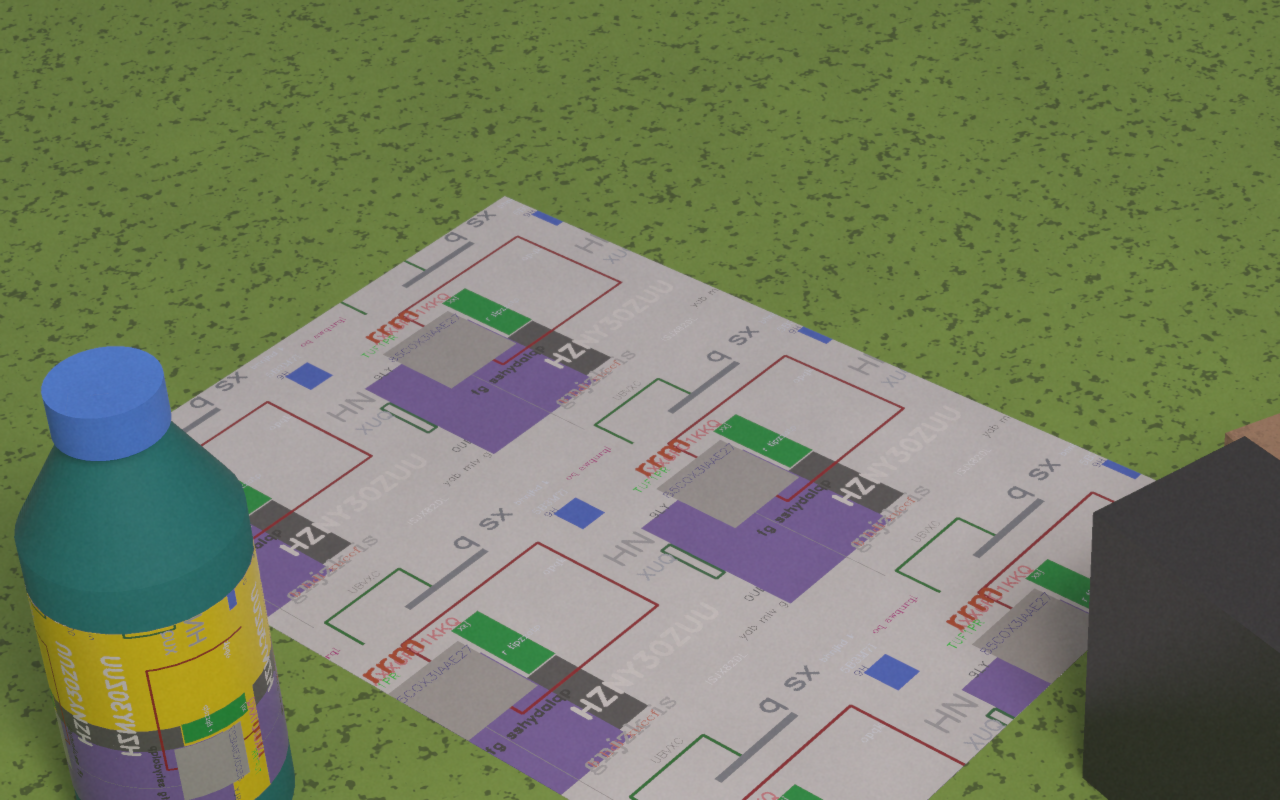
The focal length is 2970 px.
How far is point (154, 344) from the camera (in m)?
0.99
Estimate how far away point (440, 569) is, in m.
0.88
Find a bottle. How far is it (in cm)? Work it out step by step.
Position in the image: (148, 597)
Edges: (29, 603), (257, 562)
Size in pixels = √((257 - 29)² + (603 - 562)²) = 232 px
True size ≈ 5.8 cm
Depth = focal length · true size / size in pixels = 2970 · 5.8 / 232 = 74.2 cm
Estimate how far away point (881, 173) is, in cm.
104.4
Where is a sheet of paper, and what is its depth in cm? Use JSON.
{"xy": [653, 526], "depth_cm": 89.4}
